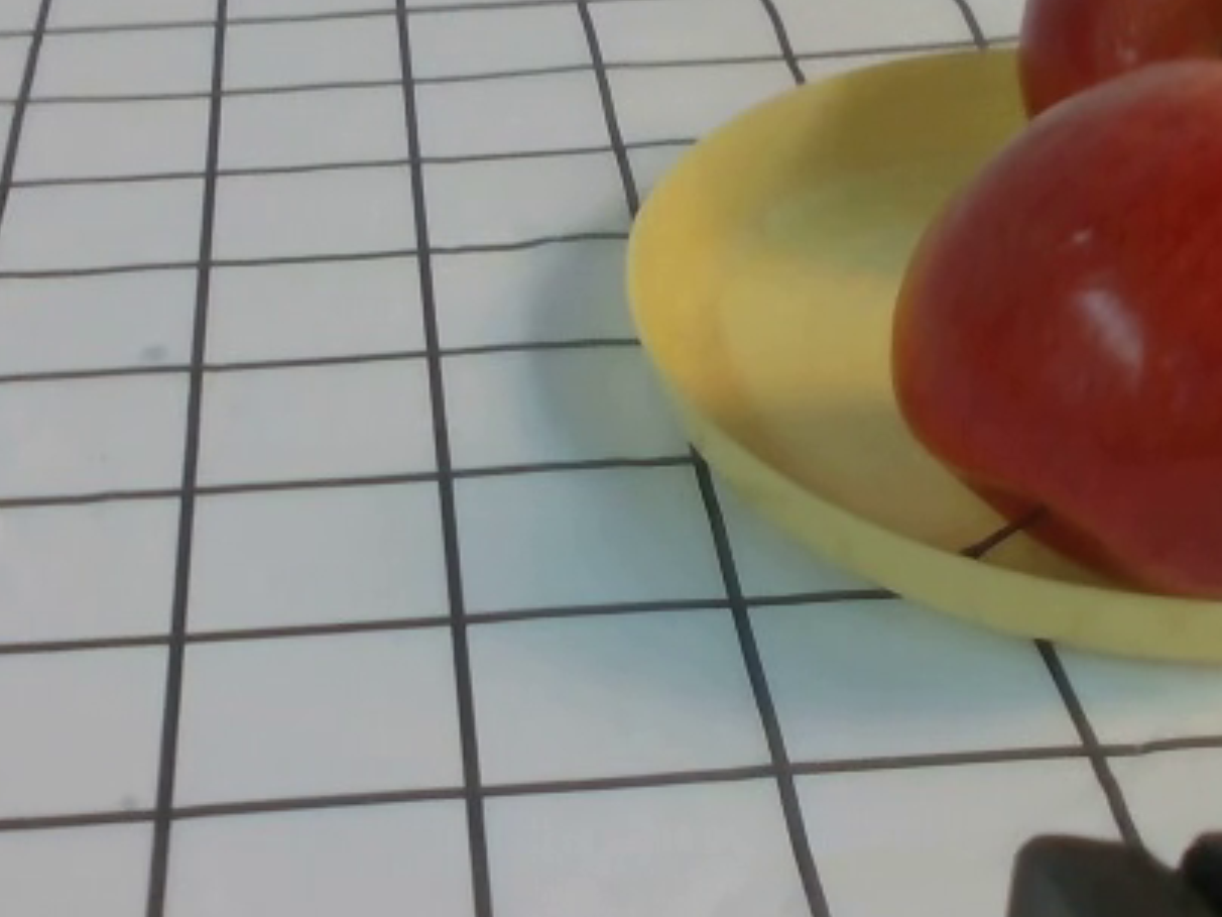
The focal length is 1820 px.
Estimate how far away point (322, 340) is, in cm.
36.4
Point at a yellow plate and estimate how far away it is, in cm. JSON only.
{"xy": [772, 243], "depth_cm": 37.5}
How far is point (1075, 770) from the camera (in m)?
0.272
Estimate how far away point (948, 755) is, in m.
0.276
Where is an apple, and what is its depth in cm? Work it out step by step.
Position in the image: (1163, 319)
Edges: (1159, 62), (1159, 591)
Span in pixels = 591 - 62 = 529 px
Physical span ≈ 7.7 cm
Depth = focal length * physical span / span in pixels = 1820 * 7.7 / 529 = 26.5 cm
